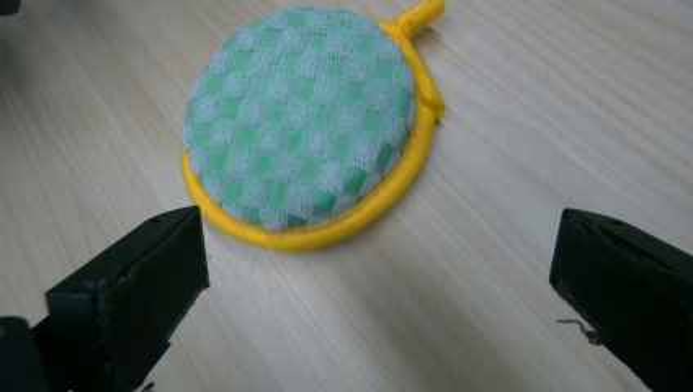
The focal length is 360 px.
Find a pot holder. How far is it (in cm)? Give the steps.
Pixel: (316, 108)
Edge pixels: (185, 124), (433, 124)
Size in the image = 433 - 185 = 248 px
True size ≈ 11.8 cm
Distance = focal length × true size / size in the image = 360 × 11.8 / 248 = 17.1 cm
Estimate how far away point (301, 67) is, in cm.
16.4
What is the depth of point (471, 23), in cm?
18.3
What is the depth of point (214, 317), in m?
0.166
